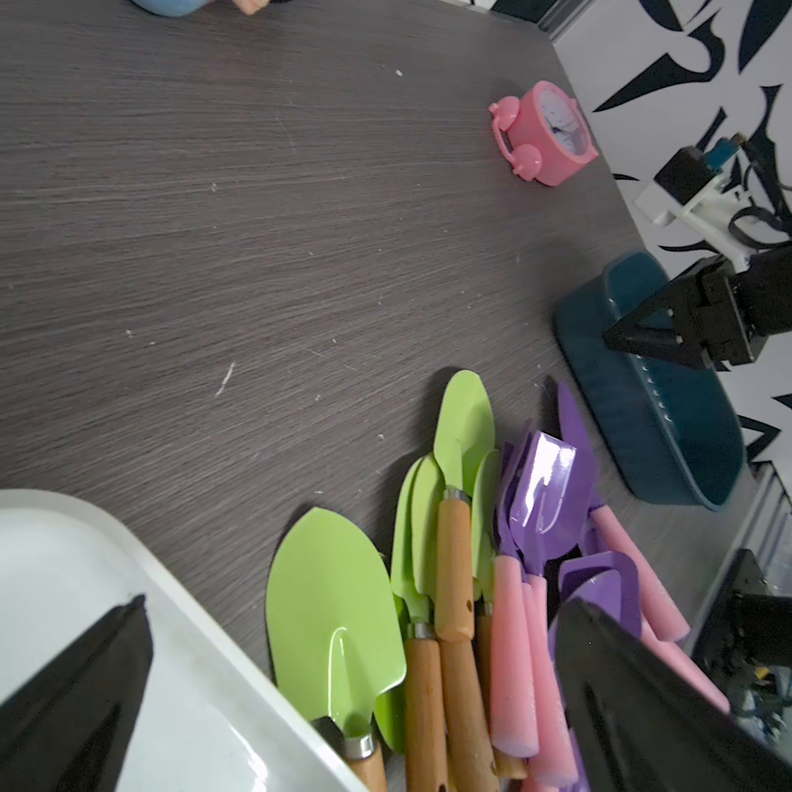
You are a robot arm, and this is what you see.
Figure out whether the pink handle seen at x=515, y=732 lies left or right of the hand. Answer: right
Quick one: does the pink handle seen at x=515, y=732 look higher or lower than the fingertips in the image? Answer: lower
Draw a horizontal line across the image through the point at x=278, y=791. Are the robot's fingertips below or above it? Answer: above
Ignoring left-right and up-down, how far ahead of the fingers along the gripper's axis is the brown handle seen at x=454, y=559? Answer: ~13.3 cm
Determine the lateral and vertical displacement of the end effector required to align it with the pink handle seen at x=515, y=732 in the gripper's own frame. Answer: right: 9.1 cm; down: 17.5 cm
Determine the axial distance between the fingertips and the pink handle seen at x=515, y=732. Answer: ~6.9 cm
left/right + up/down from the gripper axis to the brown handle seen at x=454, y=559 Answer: right: 6.7 cm; down: 12.5 cm
